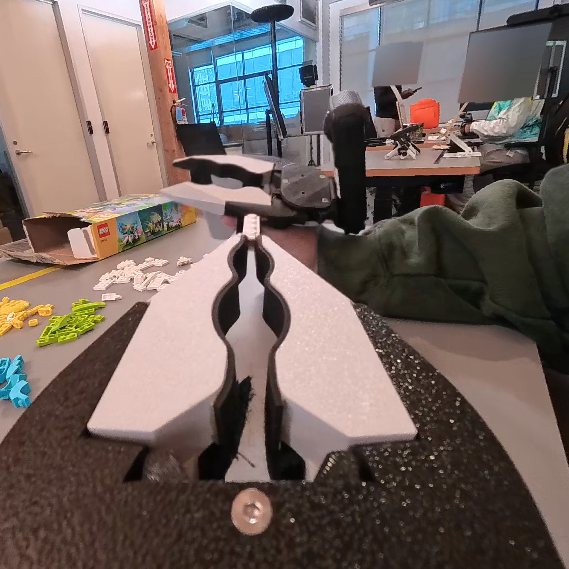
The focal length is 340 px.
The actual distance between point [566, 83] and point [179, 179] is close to 15.9 feet.
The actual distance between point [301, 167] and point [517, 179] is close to 10.0 feet.
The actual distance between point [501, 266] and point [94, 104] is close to 16.1 feet.
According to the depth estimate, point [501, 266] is 0.9 feet from the camera.
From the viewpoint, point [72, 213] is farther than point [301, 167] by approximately 0.7 feet.
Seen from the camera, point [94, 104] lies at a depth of 12.7 feet.
